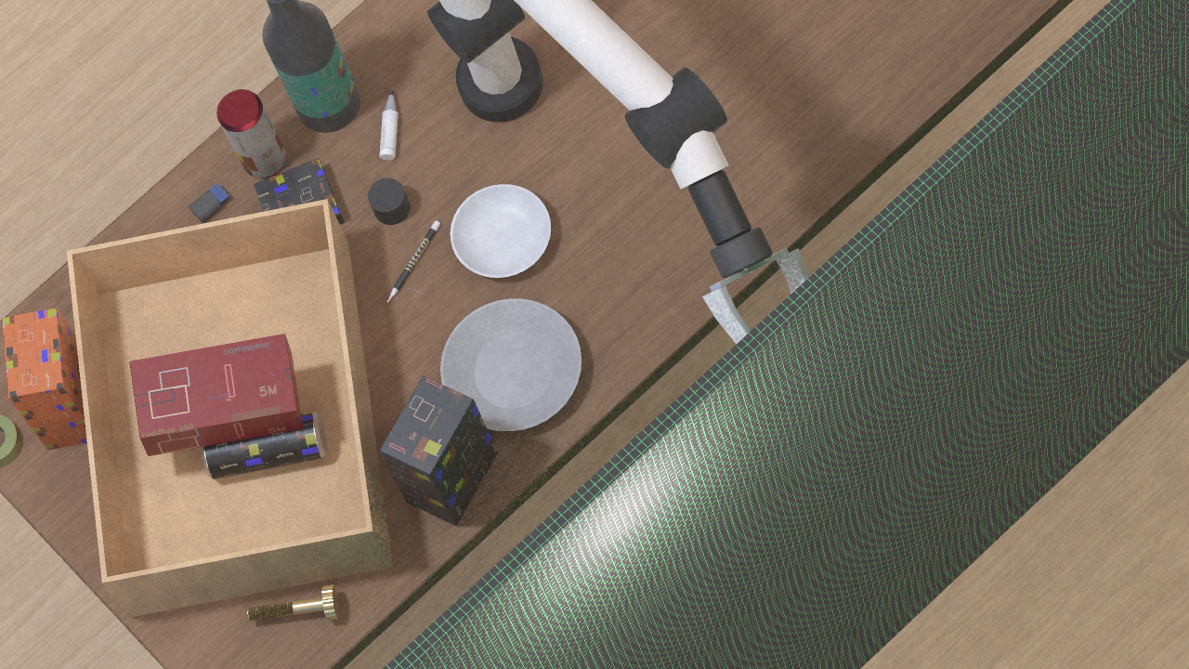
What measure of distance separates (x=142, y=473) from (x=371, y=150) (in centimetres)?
46.0

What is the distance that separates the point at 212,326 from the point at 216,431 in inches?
7.71

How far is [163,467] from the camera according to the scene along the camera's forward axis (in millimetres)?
4474

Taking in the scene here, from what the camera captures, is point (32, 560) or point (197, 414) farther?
point (32, 560)

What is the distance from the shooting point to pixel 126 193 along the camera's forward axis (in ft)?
18.018

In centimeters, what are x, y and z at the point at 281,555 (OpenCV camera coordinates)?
(-33.8, 23.9, 430.9)

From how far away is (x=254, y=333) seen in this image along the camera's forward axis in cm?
452.2

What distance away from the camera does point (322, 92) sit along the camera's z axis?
4.516 metres

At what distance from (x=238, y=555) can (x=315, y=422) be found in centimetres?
19.9

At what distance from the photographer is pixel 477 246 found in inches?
178.06

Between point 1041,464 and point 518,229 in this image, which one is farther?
point 1041,464

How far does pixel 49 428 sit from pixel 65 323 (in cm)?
12.3

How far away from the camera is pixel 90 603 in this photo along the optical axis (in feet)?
17.287

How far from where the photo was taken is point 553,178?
14.916ft

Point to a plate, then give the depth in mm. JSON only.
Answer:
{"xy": [513, 362], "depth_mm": 4462}

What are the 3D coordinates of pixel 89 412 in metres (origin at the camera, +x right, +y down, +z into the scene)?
(-0.556, 0.085, 4.387)

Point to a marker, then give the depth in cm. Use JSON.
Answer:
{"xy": [388, 129], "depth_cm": 457.9}

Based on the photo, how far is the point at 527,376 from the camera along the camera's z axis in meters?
4.454
